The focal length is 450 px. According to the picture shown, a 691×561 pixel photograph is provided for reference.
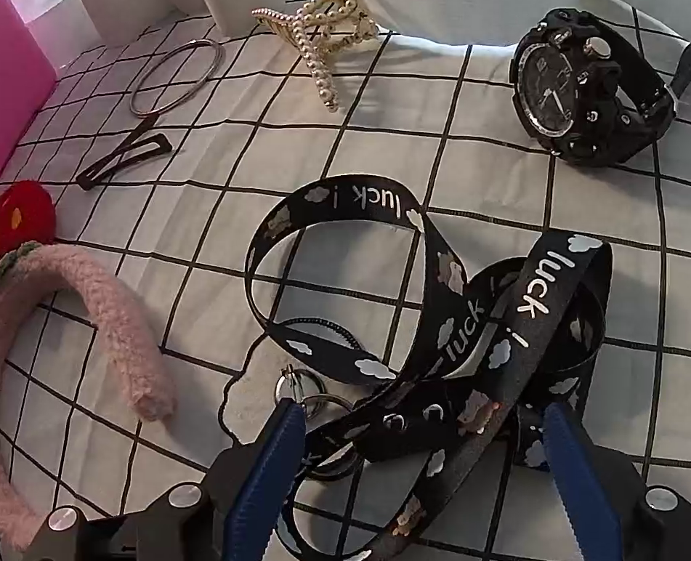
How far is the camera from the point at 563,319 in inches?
4.64

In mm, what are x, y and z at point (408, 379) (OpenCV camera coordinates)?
(18, 28, 124)

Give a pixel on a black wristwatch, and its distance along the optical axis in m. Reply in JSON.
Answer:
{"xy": [583, 97], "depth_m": 0.128}

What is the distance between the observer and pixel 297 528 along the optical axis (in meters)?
0.128

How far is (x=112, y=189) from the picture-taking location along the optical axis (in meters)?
0.232

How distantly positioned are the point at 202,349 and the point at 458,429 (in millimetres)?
104

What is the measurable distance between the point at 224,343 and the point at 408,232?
83mm

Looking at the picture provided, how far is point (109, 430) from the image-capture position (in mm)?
170

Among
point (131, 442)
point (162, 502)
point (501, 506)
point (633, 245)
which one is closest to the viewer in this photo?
point (162, 502)

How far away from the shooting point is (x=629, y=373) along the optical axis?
0.125m

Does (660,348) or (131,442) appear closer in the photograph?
(660,348)

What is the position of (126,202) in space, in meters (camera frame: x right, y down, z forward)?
(-0.122, -0.043, 0.222)

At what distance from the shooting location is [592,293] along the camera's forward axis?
12.0 centimetres

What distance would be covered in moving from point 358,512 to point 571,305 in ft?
0.311

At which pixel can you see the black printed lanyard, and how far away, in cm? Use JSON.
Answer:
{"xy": [459, 333], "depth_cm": 13.5}

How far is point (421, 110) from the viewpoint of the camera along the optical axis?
194 mm

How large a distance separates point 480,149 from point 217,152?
0.128 meters

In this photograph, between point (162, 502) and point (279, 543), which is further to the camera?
point (279, 543)

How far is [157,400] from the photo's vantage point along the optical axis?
5.91 inches
